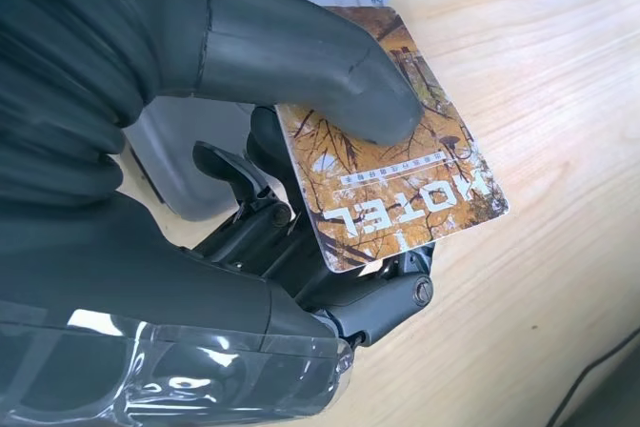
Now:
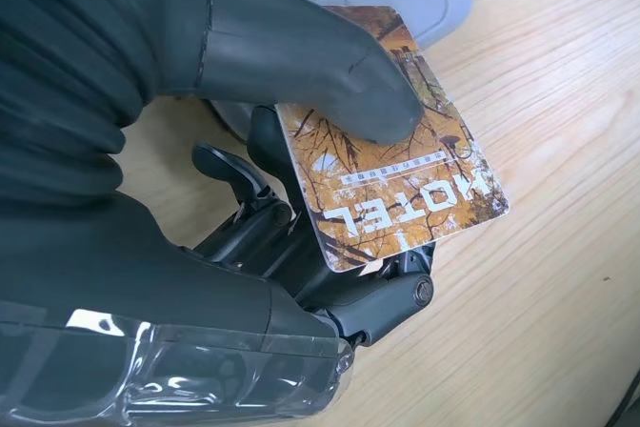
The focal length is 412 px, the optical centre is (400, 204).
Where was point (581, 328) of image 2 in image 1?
[506, 372]
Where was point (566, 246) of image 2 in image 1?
[497, 300]
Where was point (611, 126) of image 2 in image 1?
[547, 193]
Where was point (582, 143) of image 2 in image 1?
[518, 209]
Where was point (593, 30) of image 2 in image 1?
[536, 110]
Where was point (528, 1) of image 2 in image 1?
[477, 85]
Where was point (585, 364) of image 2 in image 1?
[508, 404]
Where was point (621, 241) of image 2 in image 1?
[548, 294]
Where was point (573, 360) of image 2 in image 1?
[498, 401]
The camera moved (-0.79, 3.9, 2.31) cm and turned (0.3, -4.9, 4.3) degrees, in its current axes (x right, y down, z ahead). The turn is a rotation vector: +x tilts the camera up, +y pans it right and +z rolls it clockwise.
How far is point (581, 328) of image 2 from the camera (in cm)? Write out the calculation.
Match in image 1: (506, 372)
Lens distortion: small
Without the rotation = (506, 372) rotated by (-0.3, 4.9, -4.3) degrees = (558, 369)
Parallax in y = 369 − 328 = 41 px
Pixels from centre = 369 − 204 = 165 px
Depth = (focal length × move down − pixels from centre × move ahead) ÷ parallax = (412 × 3.9 − 165 × 2.31) ÷ 41 = (1606.8 − 381.15) ÷ 41 = 1225.65 ÷ 41 = 29.9 cm
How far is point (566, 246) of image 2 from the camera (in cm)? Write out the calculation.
Match in image 1: (497, 300)
Lens distortion: small
Without the rotation = (497, 300) rotated by (-0.3, 4.9, -4.3) degrees = (542, 296)
Parallax in y = 296 − 246 = 50 px
Pixels from centre = 296 − 204 = 92 px
Depth = (focal length × move down − pixels from centre × move ahead) ÷ parallax = (412 × 3.9 − 92 × 2.31) ÷ 50 = (1606.8 − 212.52) ÷ 50 = 1394.28 ÷ 50 = 27.9 cm
